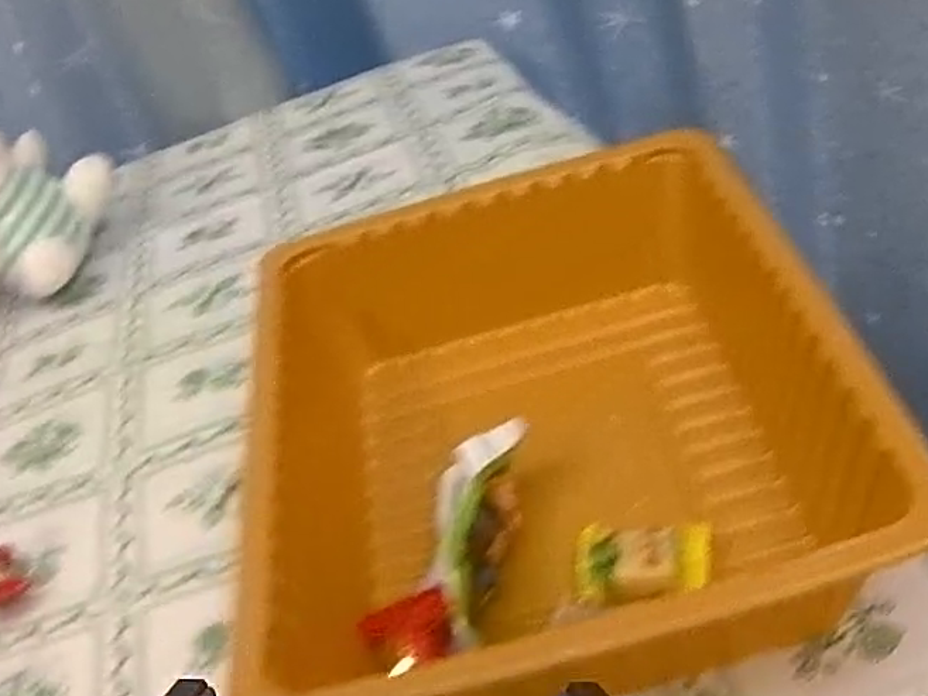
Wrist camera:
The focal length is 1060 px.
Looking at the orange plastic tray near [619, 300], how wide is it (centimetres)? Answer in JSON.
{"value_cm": 21.2}
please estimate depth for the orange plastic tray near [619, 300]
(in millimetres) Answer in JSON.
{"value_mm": 481}
